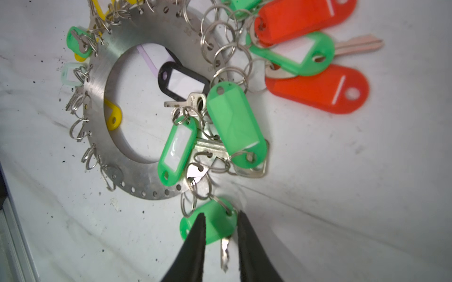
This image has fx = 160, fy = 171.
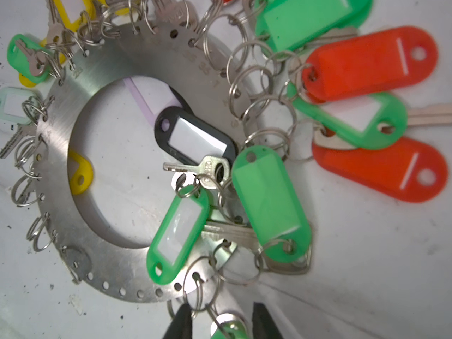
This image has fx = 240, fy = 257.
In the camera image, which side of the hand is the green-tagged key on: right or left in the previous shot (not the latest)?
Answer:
left
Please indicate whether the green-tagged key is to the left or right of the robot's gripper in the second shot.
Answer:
right
